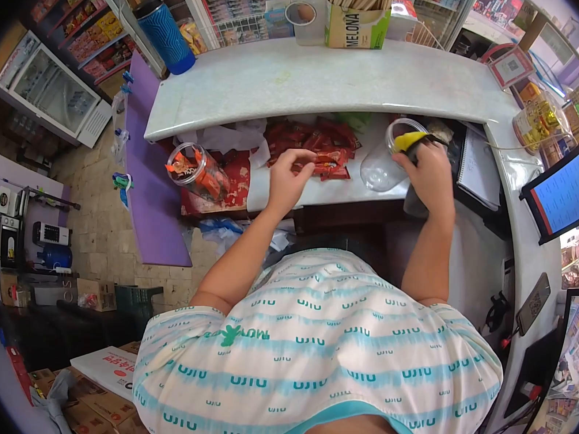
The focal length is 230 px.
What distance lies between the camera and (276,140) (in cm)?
59.3

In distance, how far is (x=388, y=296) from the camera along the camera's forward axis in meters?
0.245

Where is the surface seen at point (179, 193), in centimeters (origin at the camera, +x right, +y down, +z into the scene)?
(-32.6, -7.0, 60.8)

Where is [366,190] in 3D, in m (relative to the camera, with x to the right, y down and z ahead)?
(0.202, -0.070, 0.567)

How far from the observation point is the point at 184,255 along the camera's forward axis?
1.796 feet

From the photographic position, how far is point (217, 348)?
0.179 meters

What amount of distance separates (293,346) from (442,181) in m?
0.273

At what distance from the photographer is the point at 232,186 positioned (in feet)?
1.977

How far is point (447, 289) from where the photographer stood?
0.320m

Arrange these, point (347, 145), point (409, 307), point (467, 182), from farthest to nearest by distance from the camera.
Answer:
1. point (347, 145)
2. point (467, 182)
3. point (409, 307)

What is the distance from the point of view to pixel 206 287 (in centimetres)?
36.7

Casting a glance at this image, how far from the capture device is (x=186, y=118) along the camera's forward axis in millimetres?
424

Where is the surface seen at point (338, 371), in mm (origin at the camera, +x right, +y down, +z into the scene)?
(38, 123, 145)

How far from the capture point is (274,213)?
1.334 feet

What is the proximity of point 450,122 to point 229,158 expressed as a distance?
0.625 m

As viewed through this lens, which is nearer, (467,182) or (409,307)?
(409,307)

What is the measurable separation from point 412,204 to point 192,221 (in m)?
0.601

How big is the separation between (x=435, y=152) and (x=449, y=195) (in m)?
0.065

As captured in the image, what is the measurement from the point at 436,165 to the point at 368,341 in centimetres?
23.5

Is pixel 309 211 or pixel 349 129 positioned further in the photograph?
pixel 309 211

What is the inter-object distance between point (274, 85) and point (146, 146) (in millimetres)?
372

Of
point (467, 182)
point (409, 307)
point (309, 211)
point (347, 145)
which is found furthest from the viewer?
point (309, 211)
